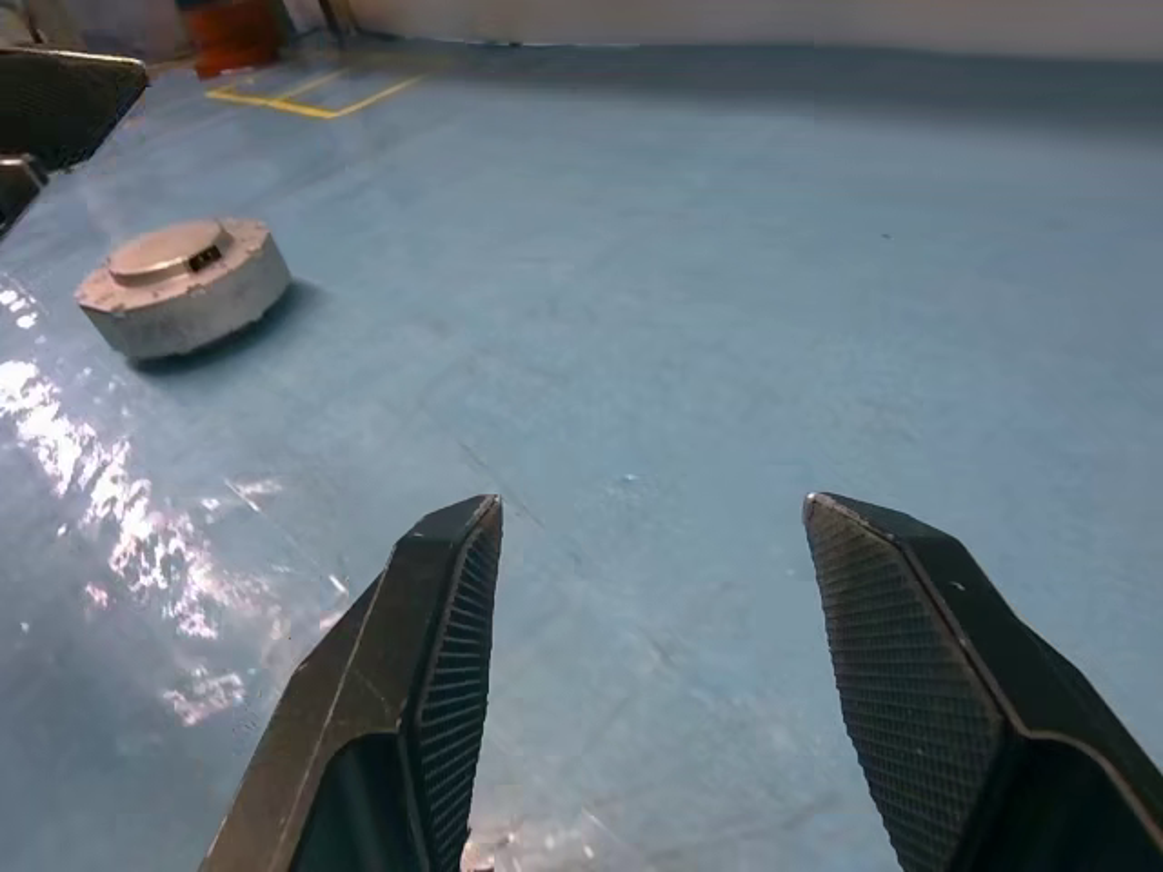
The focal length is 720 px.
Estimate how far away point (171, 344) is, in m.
0.360
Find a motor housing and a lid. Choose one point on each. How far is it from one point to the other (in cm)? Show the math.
Motor housing: at (184, 289), depth ≈ 35.0 cm
Lid: at (169, 253), depth ≈ 36.6 cm
Difference in the image plane ≈ 2.7 cm
Depth difference = 36.6 - 35.0 = 1.6 cm
Distance = √(difference in the image plane² + depth difference²) = √(2.7² + 1.6²) = 3.1 cm
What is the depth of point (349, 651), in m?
0.070
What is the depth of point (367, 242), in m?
0.446
